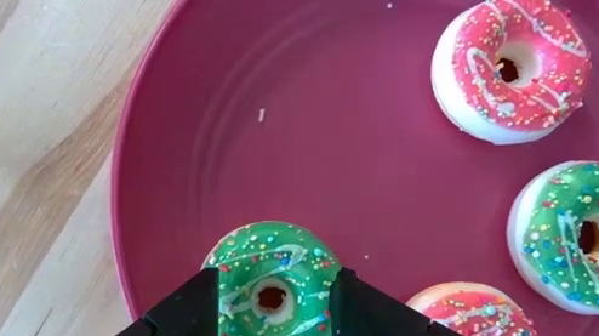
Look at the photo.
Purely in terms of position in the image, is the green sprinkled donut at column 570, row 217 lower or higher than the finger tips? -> higher
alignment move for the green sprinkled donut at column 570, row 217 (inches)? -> right 3.6 in, up 0.6 in
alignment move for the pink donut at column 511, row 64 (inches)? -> right 3.1 in, up 2.4 in
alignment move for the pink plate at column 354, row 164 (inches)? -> right 1.1 in, up 1.1 in
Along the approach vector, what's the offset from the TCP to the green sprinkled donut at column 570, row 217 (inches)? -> 0.7 in
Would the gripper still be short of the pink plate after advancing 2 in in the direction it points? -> no
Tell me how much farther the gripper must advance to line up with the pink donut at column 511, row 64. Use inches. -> 1.8 in
